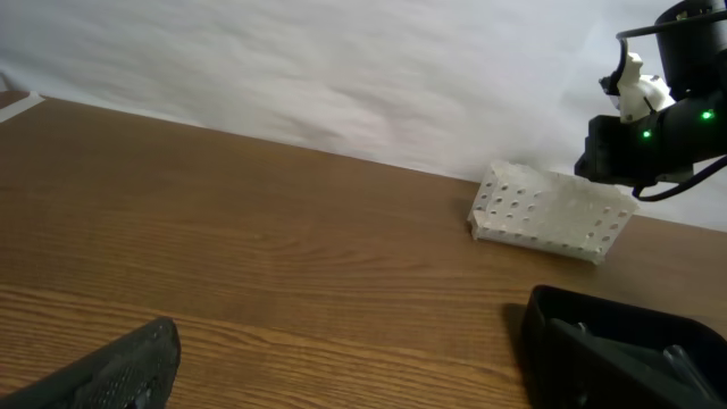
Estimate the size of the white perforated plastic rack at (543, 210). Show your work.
True size ≈ 18.3 cm
Opposite edges: (476, 197), (622, 227)
Size in pixels = √((622 − 476)² + (227 − 197)²) = 149 px
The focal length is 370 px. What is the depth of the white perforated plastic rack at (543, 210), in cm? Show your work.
Depth = focal length × true size / size in pixels = 370 × 18.3 / 149 = 45.4 cm
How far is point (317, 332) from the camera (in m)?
0.310
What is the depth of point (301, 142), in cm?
63.1
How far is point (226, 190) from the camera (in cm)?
47.2
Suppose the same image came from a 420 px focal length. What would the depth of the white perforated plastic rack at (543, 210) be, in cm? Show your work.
Depth = focal length × true size / size in pixels = 420 × 18.3 / 149 = 51.6 cm
